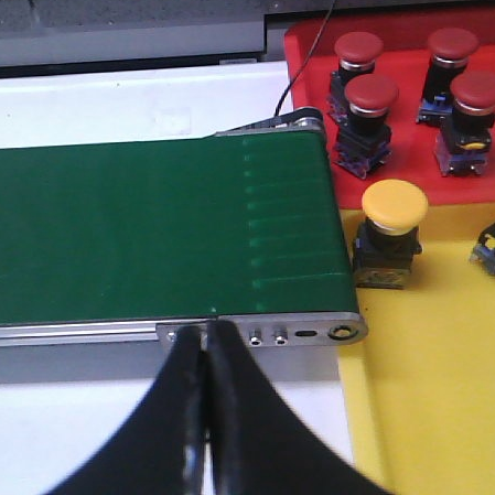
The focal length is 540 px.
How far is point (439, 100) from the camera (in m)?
0.451
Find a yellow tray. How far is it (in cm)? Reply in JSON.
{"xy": [451, 379], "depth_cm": 32.7}
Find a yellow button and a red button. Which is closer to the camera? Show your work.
Yellow button: at (395, 203), depth ≈ 32.3 cm
Red button: at (357, 47), depth ≈ 43.1 cm
Compare the depths: 32.3 < 43.1
Closer to the camera: yellow button
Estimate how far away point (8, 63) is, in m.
0.583
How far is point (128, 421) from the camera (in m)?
0.077
